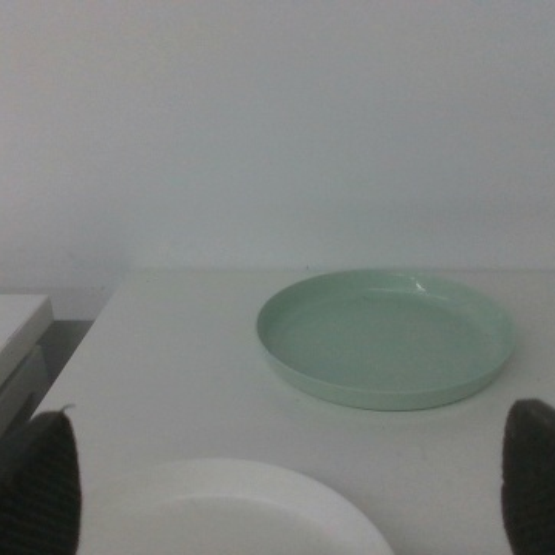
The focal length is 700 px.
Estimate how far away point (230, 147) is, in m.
0.624
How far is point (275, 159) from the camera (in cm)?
62.5
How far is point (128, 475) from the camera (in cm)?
38.6
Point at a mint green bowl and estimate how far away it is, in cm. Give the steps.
Pixel: (384, 335)
Opposite edges: (261, 340), (514, 340)
Size in pixels = 514 − 261 = 253 px
True size ≈ 18.8 cm
Depth = focal length × true size ÷ size in pixels = 700 × 18.8 ÷ 253 = 52.0 cm
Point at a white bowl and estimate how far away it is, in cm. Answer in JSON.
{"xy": [238, 509], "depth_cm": 37.7}
